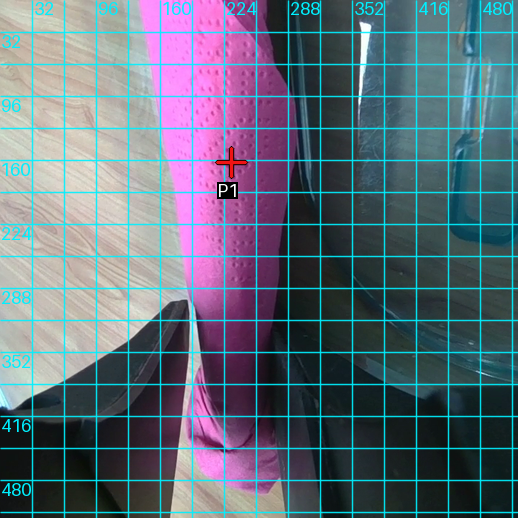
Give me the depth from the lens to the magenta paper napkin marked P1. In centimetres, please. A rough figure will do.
9

